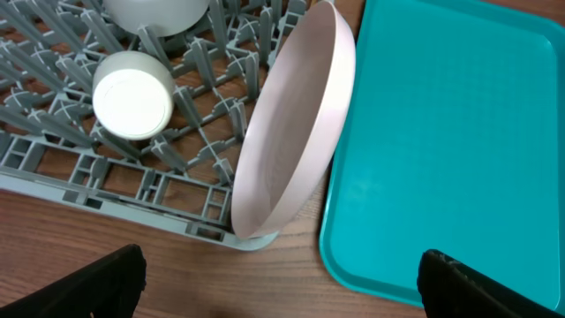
Input: How far forward, along the gripper's axis, is the white plate at (303,102) from the tips of the jaws?
Output: About 16.8 cm.
Input: Determine the lateral and vertical displacement of the end effector required to align it with the white plate at (303,102) in the gripper frame.
Output: The offset is 1.7 cm to the right and 0.9 cm up.
